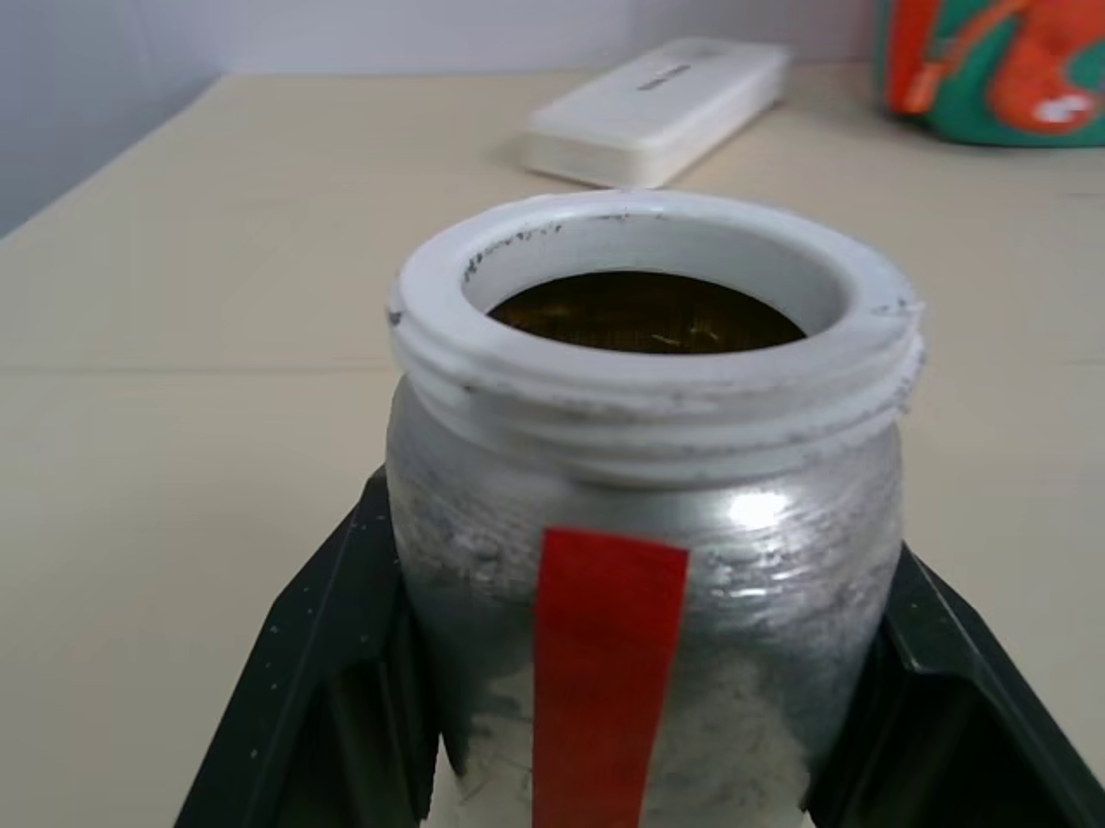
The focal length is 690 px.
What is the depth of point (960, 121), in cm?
39.1
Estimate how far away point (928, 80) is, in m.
0.385
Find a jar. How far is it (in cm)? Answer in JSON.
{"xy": [753, 461], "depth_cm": 5.2}
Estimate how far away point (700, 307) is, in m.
0.073
